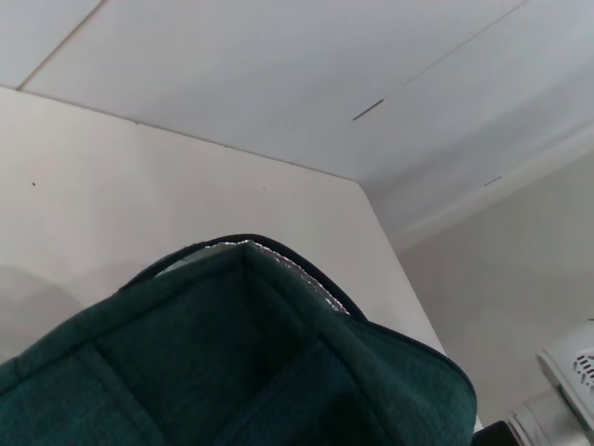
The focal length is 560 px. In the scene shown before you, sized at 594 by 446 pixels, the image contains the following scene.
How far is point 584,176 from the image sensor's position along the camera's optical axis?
1560mm

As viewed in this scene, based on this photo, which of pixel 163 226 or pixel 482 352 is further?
pixel 482 352

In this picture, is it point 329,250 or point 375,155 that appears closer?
point 329,250

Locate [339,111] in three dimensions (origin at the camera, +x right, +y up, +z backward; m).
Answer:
(0.055, 0.133, -0.652)

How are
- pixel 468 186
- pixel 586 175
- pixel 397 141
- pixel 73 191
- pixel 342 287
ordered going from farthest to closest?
pixel 586 175
pixel 468 186
pixel 397 141
pixel 342 287
pixel 73 191

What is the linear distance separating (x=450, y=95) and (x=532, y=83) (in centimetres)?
16.9

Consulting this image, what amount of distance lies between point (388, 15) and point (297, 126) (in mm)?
178

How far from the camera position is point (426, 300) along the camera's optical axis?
5.830ft

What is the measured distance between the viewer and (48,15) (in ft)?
1.174

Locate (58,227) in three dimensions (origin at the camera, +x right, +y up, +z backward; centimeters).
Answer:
(-15.7, -0.1, -38.5)

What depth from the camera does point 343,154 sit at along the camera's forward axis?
794 mm

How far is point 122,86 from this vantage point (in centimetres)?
45.4

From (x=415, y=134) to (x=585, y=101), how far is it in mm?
414

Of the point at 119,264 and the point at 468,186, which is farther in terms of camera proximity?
the point at 468,186

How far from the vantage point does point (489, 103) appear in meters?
0.837

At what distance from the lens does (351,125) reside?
708mm

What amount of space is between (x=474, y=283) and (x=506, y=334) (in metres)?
0.171

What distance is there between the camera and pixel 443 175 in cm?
112.2

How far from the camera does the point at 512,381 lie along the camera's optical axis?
168.3 cm

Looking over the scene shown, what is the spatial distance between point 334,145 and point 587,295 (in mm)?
1173

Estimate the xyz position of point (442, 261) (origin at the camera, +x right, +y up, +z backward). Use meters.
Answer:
(0.465, -0.109, -1.745)

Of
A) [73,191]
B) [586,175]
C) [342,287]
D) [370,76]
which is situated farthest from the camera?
[586,175]

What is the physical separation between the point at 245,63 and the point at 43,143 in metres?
0.179
